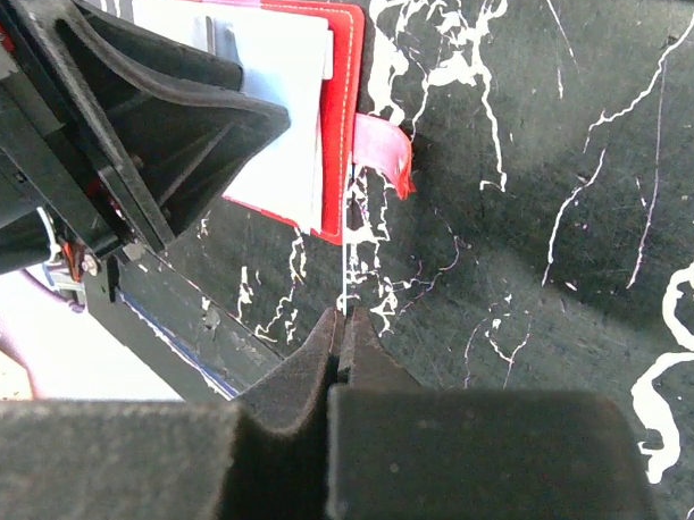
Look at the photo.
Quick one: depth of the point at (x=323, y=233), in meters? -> 0.245 m
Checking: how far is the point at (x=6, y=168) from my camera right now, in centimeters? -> 15.7 cm
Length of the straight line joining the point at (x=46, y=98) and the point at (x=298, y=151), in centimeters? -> 10.3 cm
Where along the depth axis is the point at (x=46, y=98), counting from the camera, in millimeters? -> 154 mm
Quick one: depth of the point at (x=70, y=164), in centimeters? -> 17.0 cm
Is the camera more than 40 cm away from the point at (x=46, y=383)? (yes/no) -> yes
